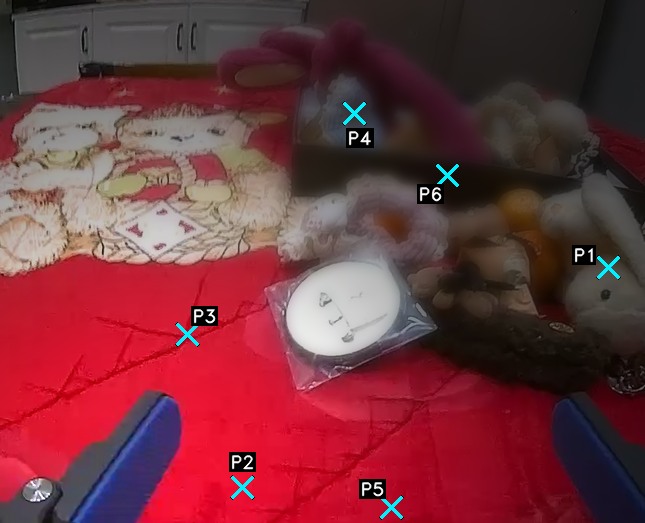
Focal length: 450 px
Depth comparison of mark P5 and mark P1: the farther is mark P1.
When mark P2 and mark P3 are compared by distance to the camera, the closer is mark P2.
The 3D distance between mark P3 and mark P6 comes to 20.6 cm.
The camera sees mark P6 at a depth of 30.6 cm.
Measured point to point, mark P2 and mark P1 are 19.7 cm apart.
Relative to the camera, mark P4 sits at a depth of 33.8 cm.
